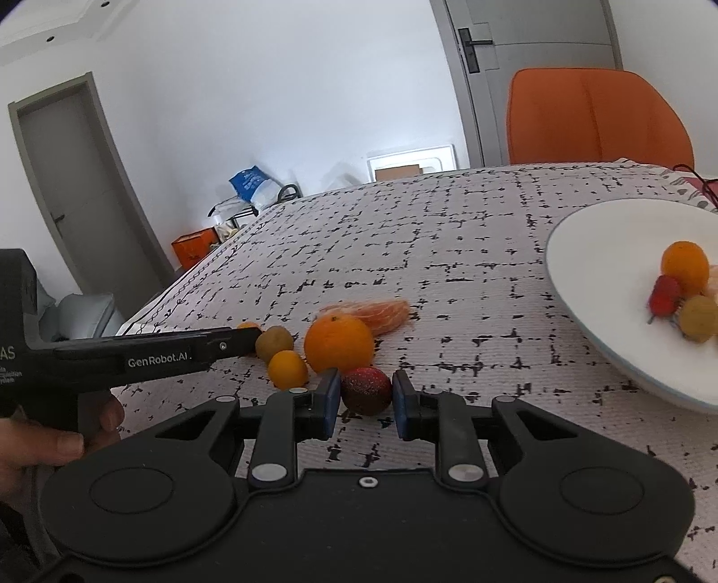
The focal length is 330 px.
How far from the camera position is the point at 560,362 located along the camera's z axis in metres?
0.156

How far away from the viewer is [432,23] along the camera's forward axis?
1.150 metres

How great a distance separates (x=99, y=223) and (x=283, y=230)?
2.387m

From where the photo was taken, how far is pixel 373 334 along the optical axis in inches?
8.34

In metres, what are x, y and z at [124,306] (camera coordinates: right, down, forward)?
(-1.880, 0.083, 2.080)

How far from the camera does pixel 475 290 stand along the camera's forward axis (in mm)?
226

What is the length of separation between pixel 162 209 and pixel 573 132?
2.786 metres

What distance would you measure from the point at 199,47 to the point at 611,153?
2184 millimetres

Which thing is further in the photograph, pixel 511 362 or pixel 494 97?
pixel 494 97

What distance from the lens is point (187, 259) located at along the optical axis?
92.60 inches

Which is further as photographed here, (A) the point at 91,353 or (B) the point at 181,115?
(B) the point at 181,115

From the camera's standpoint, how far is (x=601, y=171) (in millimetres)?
346

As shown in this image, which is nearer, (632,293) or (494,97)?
(632,293)

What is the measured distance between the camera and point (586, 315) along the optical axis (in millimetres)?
138

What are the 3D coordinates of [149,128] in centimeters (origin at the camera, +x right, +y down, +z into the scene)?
(-162.8, -124.5, 185.7)

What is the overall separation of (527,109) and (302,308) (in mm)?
599

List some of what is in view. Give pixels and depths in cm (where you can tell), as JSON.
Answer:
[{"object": "brownish kiwi", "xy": [274, 343], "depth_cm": 21.5}, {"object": "dark red lychee", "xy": [366, 390], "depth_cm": 12.3}, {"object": "red fruit", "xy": [665, 295]}, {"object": "white plate", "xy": [597, 251], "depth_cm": 18.9}, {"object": "large orange", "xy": [339, 343], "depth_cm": 18.0}, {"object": "yellowish round fruit", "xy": [697, 317]}]

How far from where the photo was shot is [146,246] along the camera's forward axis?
2.262 m
